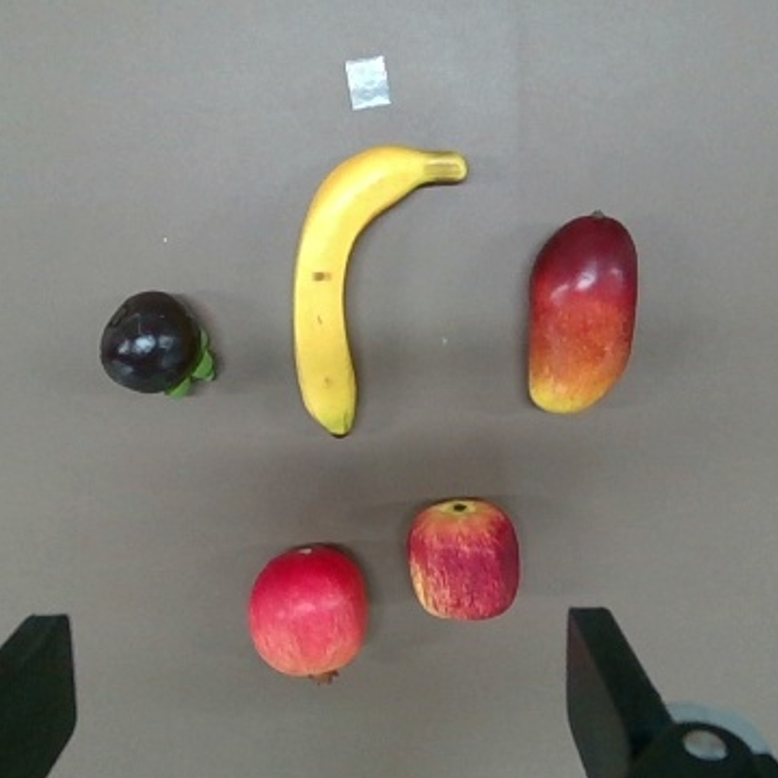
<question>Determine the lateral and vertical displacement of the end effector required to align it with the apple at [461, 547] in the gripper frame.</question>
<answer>right: 6.0 cm, down: 10.8 cm</answer>
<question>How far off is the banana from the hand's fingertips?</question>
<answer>36.2 cm</answer>
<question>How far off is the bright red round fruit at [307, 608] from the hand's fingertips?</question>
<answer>36.5 cm</answer>
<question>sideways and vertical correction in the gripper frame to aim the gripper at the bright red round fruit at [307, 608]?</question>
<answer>left: 3.3 cm, down: 14.7 cm</answer>
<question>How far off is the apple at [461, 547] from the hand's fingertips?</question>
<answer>35.5 cm</answer>
